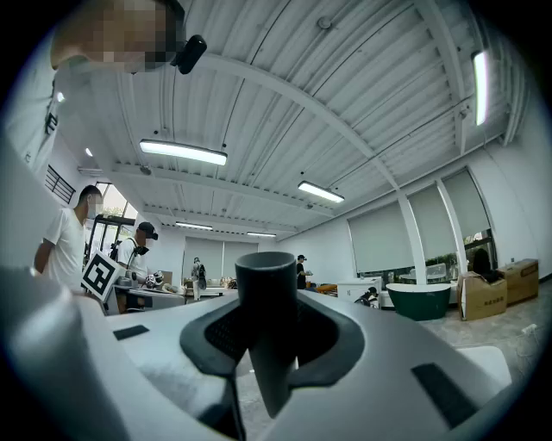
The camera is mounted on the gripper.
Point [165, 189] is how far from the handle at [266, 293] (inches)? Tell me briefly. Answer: distance from the handle at [266, 293] to point [165, 189] is roughly 138.5in
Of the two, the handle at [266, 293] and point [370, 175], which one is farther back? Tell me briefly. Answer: Of the handle at [266, 293] and point [370, 175], the one farther from the camera is point [370, 175].
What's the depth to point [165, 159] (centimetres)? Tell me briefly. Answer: The z-distance from the camera to point [165, 159] is 162.2cm.
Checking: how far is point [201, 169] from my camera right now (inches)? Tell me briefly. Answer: The distance from the camera to point [201, 169] is 78.1in.
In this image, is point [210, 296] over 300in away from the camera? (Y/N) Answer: N
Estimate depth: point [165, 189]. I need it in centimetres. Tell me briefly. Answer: The depth of point [165, 189] is 235.1cm.
